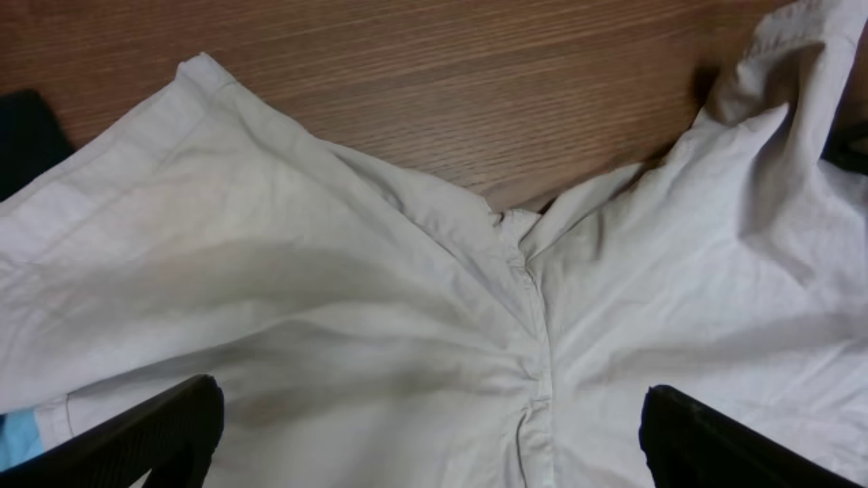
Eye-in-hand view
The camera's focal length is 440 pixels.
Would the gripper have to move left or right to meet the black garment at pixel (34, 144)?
Left, that's it.
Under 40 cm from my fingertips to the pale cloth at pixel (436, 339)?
Yes.
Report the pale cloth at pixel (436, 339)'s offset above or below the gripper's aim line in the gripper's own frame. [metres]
It's 0.112 m down in the gripper's frame.
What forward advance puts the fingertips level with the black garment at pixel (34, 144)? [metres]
Close to 0.187 m.
